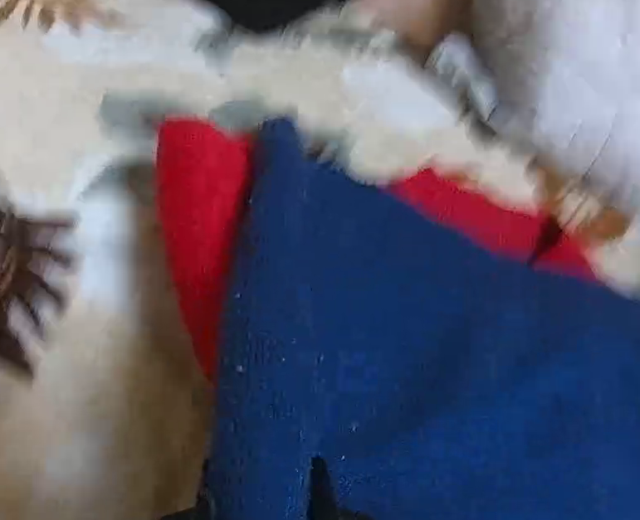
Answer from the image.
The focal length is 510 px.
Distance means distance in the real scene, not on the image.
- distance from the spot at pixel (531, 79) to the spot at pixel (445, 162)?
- 0.119 metres
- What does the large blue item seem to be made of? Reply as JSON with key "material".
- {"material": "fabric"}
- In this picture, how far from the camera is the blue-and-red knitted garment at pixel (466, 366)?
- 0.198 metres
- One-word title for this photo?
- Laundry
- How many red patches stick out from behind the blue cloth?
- Two red patches
